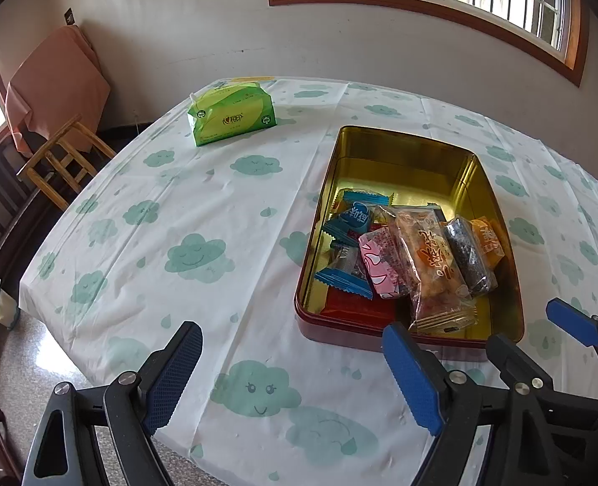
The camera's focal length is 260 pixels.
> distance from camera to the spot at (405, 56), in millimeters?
846 millimeters
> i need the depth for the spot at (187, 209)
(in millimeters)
285 millimeters
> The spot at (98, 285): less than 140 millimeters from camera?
No
